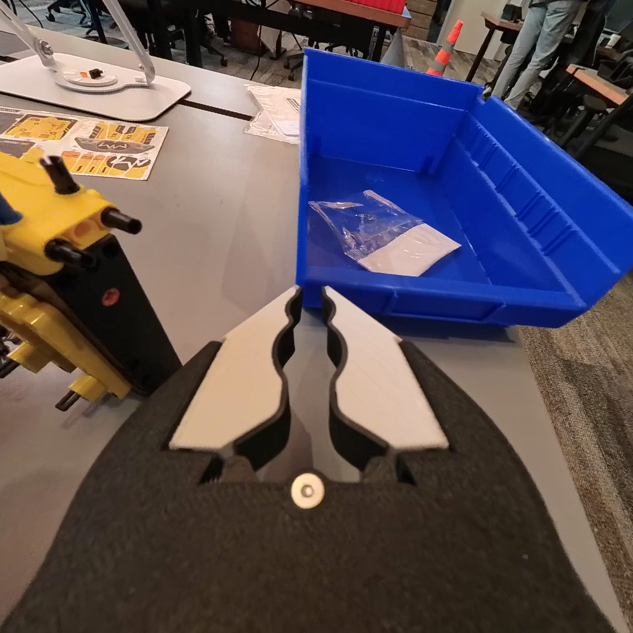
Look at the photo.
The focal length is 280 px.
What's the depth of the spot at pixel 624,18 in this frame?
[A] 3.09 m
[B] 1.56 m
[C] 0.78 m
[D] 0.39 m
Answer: A
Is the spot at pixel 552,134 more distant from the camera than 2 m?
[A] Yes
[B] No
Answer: A
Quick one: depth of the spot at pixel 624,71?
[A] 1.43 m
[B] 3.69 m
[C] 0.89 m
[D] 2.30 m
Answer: A
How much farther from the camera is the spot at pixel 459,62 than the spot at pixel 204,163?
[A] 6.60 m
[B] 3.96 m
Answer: B
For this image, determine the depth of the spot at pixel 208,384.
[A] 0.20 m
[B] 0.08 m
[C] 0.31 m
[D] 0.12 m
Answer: B
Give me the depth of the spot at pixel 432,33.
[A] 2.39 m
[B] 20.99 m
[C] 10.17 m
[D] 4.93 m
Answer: D
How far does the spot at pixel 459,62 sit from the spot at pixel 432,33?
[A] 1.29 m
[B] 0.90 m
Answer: A
